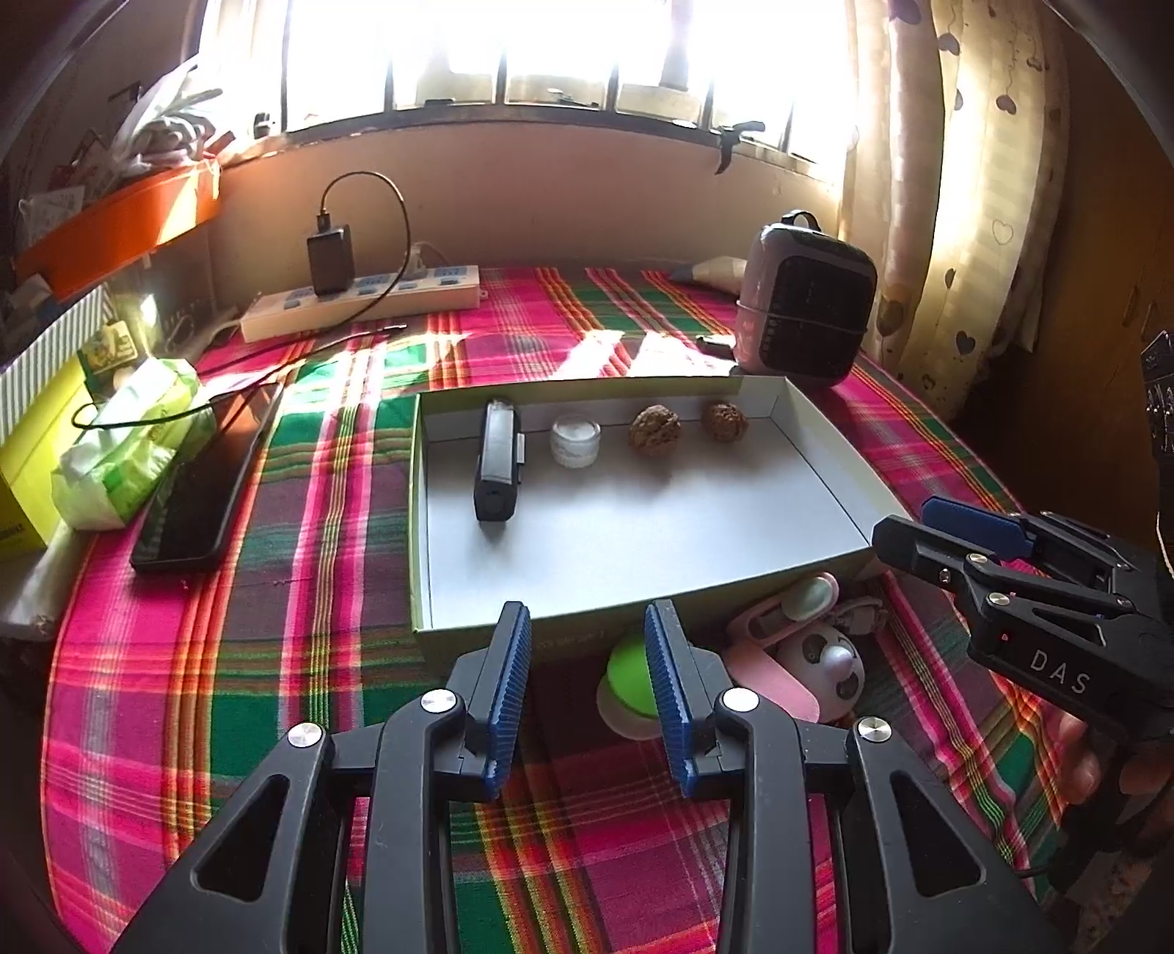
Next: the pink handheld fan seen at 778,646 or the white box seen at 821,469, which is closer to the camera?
The pink handheld fan
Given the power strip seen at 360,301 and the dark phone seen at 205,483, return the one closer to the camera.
The dark phone
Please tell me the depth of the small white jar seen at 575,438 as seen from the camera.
0.235 m
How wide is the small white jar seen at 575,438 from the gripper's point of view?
0.026 m
